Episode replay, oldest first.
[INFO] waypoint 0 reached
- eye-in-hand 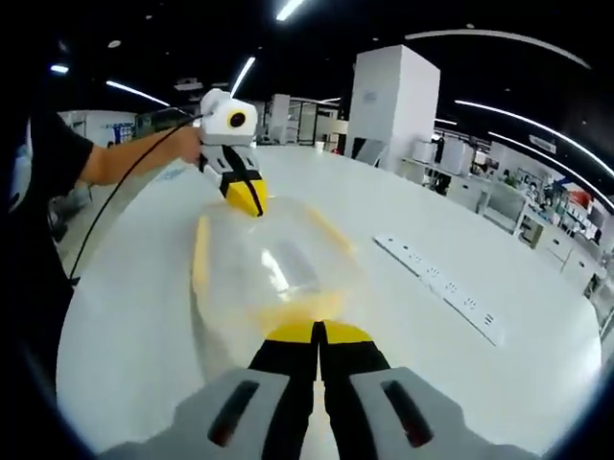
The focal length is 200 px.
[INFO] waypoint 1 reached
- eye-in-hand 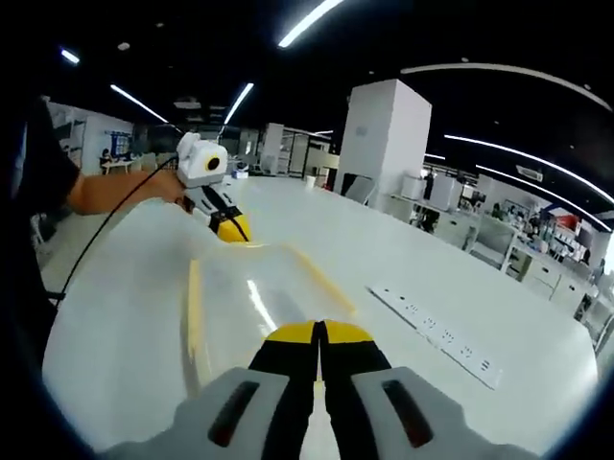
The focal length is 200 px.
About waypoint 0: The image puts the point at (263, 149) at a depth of 141 centimeters.
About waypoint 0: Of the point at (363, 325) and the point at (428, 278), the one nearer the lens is the point at (363, 325).
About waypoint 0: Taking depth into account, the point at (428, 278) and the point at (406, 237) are 13 centimeters apart.
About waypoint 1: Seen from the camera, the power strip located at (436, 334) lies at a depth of 25 centimeters.
